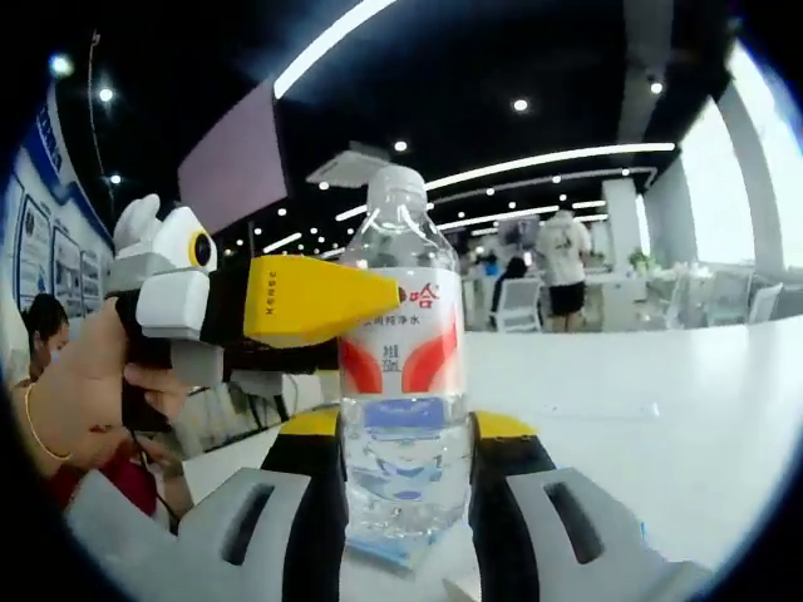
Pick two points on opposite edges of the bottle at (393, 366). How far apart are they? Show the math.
Physical size ≈ 4.4 cm
Endpoints: (341, 369), (463, 364)
Size in pixels = √((463 - 341)² + (369 - 364)²) = 122 px
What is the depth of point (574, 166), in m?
3.918
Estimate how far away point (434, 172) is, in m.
4.160
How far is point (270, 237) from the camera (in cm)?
511.7
